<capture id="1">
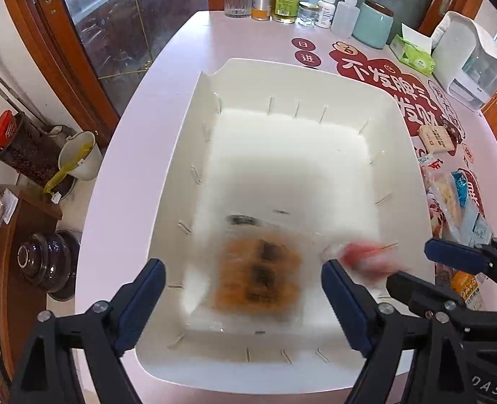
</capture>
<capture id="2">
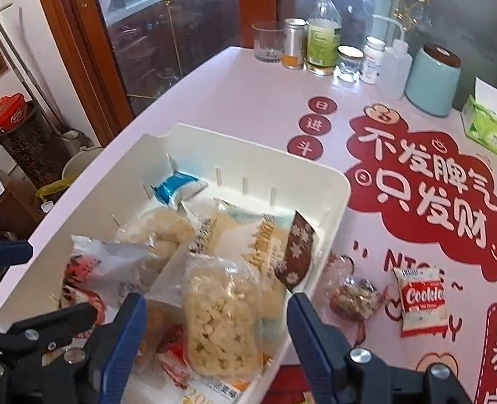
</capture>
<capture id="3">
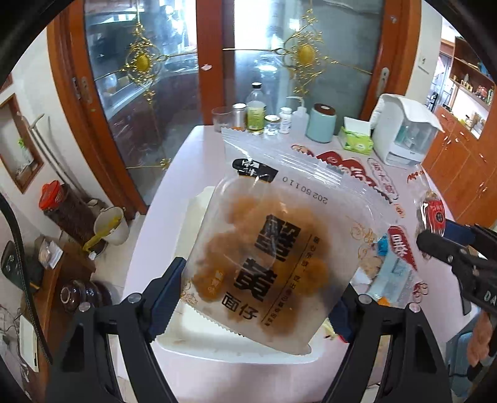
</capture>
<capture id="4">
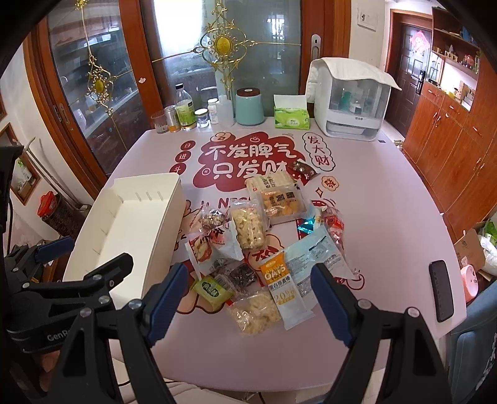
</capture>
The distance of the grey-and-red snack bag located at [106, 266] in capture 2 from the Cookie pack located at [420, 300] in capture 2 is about 0.32 metres.
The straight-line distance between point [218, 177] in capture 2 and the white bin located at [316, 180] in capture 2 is 0.13 metres.
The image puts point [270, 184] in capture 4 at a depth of 0.46 metres.
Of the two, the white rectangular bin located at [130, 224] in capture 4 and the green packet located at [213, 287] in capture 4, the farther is the white rectangular bin.
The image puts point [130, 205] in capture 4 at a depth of 0.46 metres.
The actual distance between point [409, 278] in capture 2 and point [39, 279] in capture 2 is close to 0.40 metres.
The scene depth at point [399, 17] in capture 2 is 0.49 metres.
